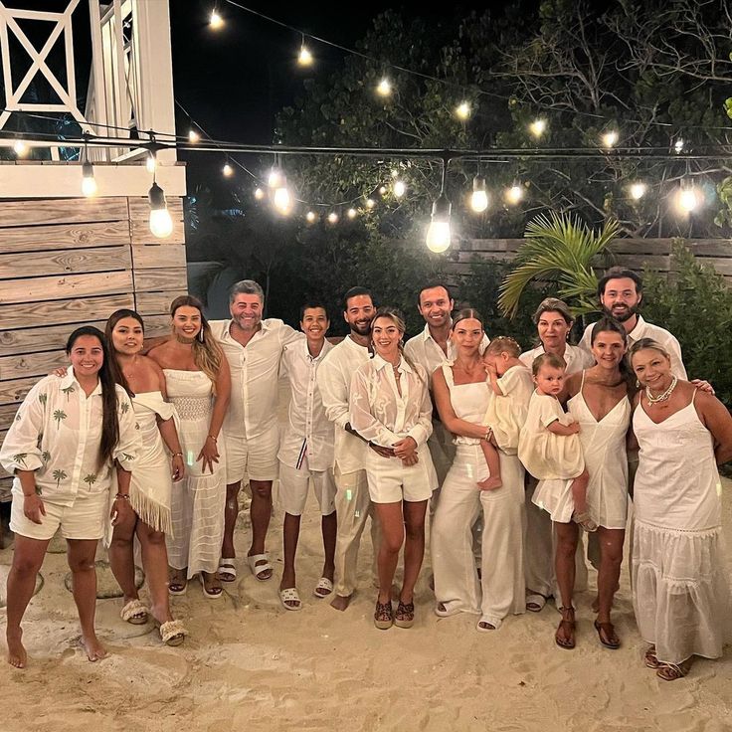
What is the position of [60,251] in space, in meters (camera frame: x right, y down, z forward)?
(-2.20, -0.83, 5.21)

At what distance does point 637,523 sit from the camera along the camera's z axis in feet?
12.0

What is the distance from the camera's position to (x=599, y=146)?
865 cm

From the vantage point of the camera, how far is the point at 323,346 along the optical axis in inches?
177

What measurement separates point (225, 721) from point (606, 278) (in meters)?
3.13

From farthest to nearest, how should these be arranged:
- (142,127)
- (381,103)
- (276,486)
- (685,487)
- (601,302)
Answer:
1. (381,103)
2. (276,486)
3. (142,127)
4. (601,302)
5. (685,487)

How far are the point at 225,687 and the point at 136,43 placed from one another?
4408 millimetres

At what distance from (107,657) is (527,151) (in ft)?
12.0

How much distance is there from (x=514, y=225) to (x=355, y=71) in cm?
360

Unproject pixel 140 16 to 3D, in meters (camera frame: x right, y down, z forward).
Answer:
(-1.61, -2.50, 5.17)

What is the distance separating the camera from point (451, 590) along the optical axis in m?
4.30

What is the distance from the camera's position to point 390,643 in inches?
159

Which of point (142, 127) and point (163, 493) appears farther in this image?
point (142, 127)

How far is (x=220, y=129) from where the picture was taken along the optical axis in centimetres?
1411

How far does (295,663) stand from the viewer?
12.7ft

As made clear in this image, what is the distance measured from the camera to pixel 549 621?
4.18 meters

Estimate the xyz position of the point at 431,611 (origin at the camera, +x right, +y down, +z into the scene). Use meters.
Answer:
(0.39, 1.48, 4.35)

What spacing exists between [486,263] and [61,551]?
7.17 m

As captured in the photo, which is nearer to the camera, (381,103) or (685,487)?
(685,487)

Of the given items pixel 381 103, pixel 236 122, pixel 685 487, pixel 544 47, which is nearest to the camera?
pixel 685 487

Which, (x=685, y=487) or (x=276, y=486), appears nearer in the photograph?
(x=685, y=487)

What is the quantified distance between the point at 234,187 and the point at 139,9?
9.91m

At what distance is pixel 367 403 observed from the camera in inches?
159
